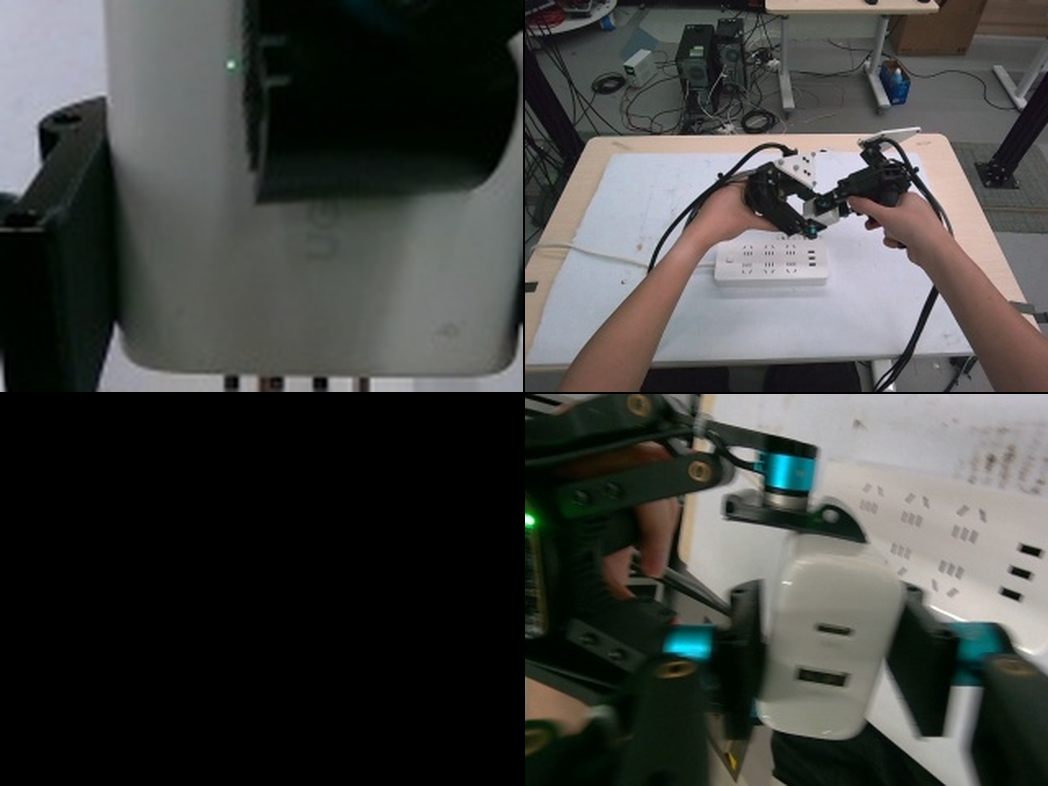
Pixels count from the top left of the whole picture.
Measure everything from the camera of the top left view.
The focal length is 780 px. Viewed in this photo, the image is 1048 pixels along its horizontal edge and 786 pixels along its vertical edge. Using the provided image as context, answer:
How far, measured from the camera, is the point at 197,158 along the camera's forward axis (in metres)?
0.090

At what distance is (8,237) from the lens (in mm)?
75

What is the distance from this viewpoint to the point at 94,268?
8.9cm

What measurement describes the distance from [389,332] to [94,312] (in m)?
0.036

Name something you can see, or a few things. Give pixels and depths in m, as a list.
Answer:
- smooth white boxy plastic charger (200, 204): 0.091 m

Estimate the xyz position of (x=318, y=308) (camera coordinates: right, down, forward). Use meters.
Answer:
(0.007, 0.013, 0.095)

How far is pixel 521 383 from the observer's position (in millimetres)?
271

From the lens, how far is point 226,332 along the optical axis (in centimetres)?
9.7

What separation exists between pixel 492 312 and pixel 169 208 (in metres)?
0.041

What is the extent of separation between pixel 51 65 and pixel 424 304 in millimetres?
274

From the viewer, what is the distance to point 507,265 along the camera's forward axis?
0.306 ft

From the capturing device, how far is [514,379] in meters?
0.272

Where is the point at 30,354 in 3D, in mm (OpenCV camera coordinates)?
(-24, 16, 79)

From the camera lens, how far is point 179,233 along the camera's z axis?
3.65 inches

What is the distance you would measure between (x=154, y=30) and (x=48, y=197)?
0.022 m
